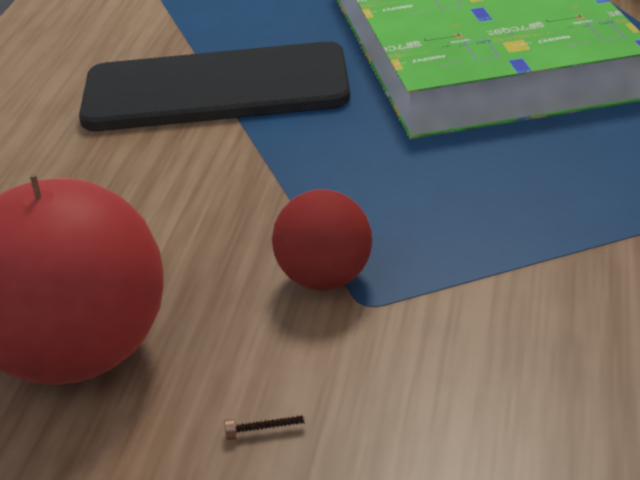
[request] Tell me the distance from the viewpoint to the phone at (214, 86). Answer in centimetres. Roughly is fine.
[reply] about 70 cm
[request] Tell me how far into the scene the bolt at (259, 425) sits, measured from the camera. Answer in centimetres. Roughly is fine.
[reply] about 48 cm
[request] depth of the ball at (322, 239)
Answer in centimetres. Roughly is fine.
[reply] about 52 cm
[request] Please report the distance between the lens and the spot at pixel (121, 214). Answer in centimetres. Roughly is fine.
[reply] about 49 cm
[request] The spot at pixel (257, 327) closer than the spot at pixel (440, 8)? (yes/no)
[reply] yes
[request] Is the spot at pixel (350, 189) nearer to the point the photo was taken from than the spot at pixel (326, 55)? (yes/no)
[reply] yes
